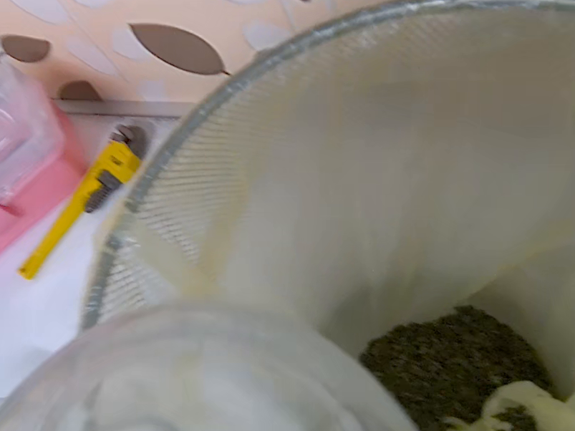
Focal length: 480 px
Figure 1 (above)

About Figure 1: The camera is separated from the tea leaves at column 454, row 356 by 40.7 centimeters.
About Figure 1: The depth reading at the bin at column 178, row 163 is 22.7 centimeters.
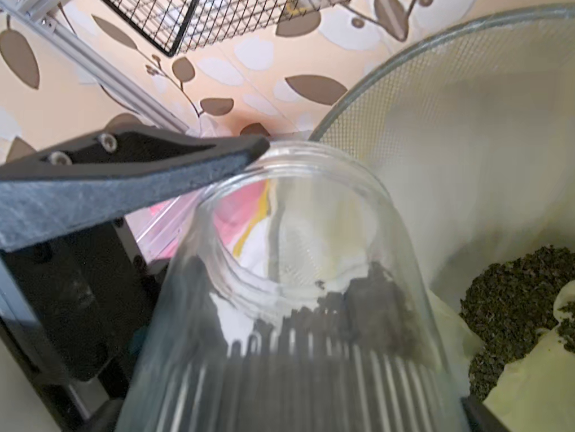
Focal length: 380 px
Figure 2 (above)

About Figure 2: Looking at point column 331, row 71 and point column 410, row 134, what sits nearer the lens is point column 410, row 134.
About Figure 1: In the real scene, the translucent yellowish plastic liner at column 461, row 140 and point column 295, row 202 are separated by 8.9 centimeters, point to point.
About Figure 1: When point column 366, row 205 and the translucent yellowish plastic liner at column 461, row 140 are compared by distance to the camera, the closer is the translucent yellowish plastic liner at column 461, row 140.
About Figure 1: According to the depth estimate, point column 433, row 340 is 41.5 centimeters from the camera.
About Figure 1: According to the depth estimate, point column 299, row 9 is 46.4 centimeters from the camera.
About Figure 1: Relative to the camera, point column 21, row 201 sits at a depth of 56.7 centimeters.
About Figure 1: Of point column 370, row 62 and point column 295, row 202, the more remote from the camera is point column 295, row 202.
